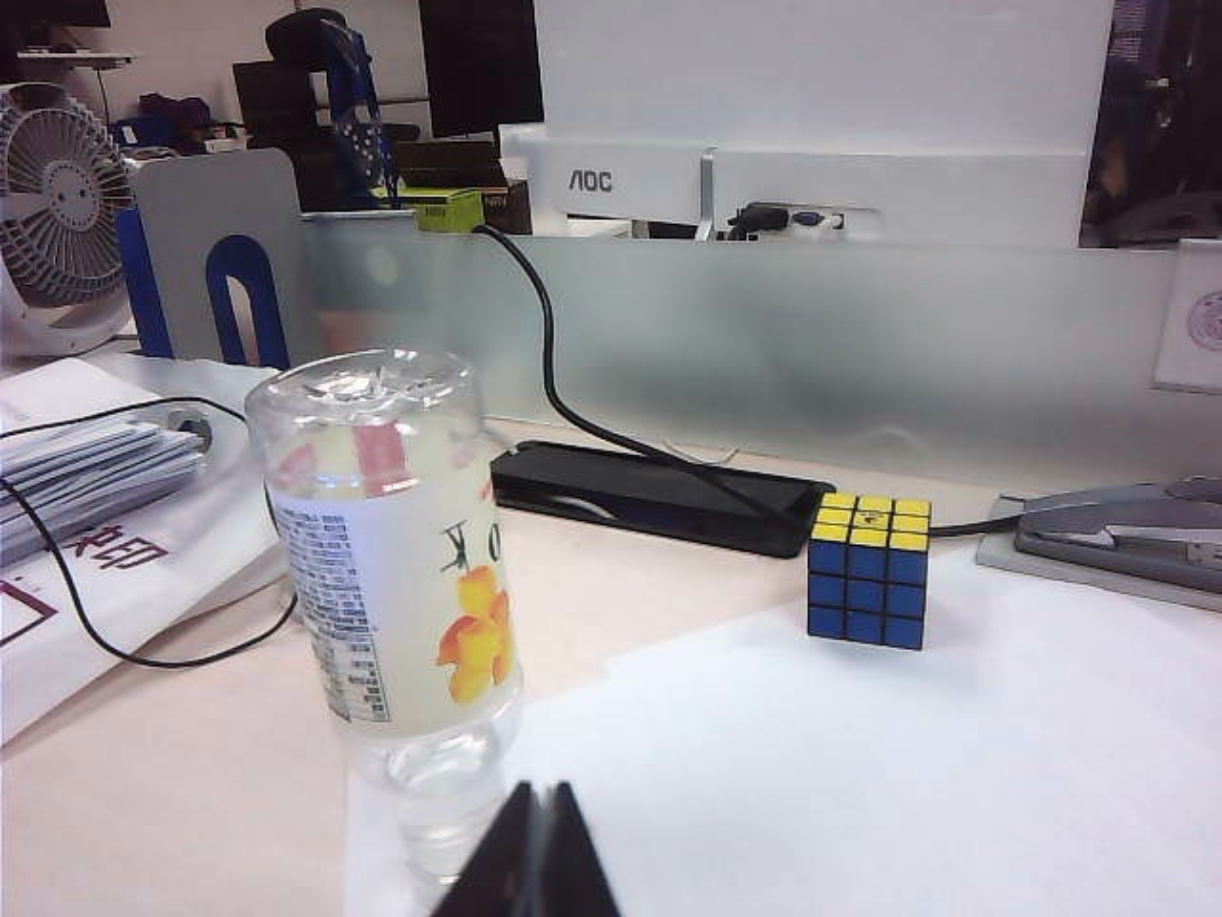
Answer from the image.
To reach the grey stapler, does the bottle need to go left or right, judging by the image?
right
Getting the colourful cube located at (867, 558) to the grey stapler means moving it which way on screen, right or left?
right
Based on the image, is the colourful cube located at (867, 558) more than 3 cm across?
yes
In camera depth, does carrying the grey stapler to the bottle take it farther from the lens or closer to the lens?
closer
